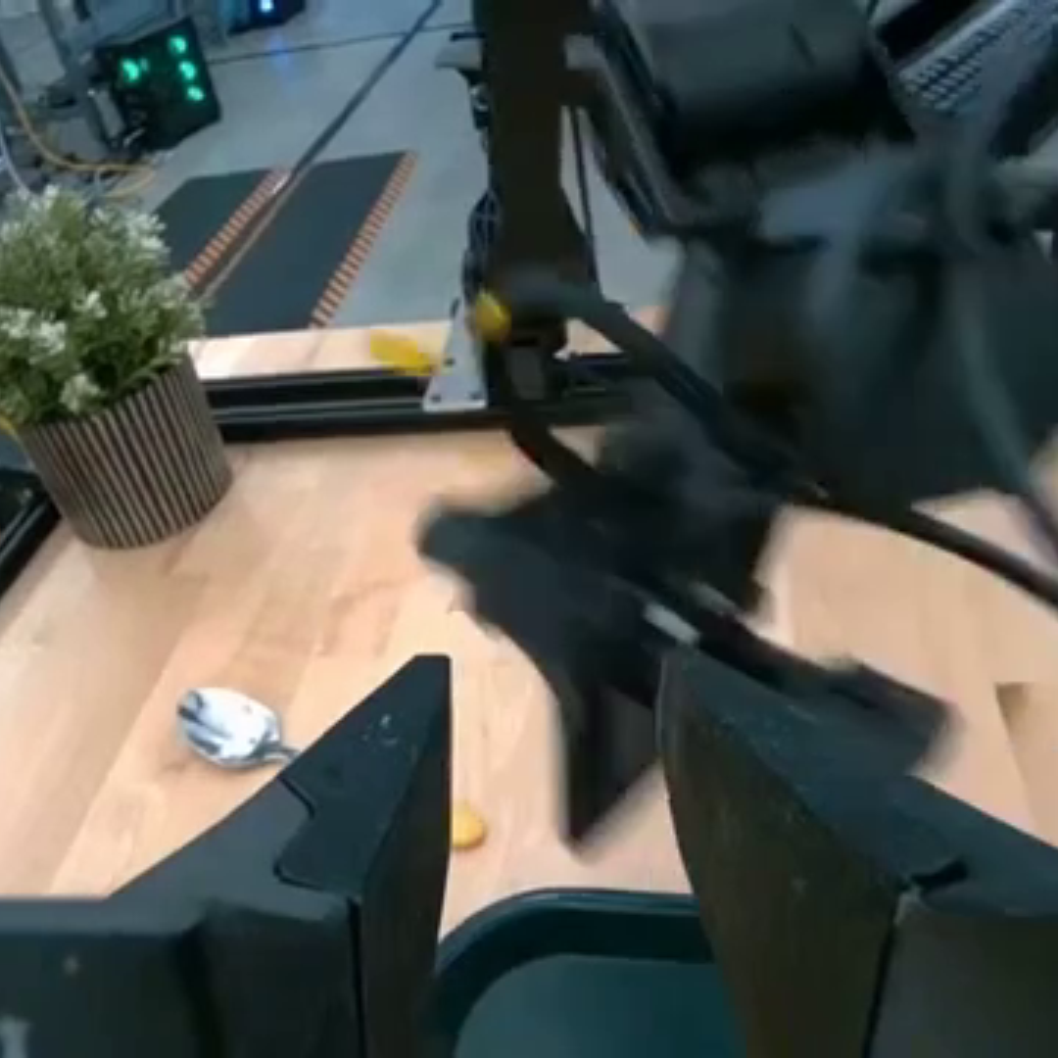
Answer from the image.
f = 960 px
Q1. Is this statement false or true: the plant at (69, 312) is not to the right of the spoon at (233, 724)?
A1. True.

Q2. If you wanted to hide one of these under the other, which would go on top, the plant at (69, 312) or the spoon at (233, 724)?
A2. The plant.

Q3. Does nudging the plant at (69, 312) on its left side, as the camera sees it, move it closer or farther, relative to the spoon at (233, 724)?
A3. Closer.

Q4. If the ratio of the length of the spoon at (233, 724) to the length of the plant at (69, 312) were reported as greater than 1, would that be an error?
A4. Yes.

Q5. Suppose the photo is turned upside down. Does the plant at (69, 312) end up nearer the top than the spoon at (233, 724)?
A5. No.

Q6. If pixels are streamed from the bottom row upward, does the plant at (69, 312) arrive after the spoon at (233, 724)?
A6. Yes.

